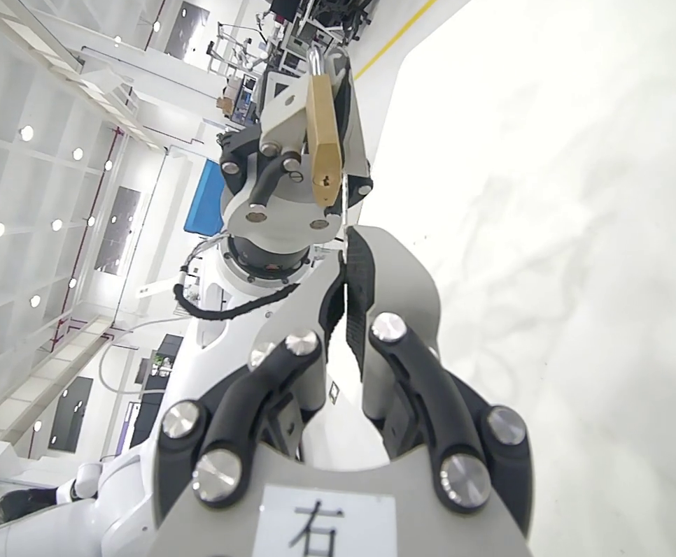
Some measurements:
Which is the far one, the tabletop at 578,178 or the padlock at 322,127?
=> That's the tabletop.
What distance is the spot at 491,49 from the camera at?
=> Looks like 358 millimeters.
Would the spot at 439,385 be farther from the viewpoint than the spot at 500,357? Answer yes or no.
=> no
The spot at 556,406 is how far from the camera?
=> 233 millimeters from the camera.
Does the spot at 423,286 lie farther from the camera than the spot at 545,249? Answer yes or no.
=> no
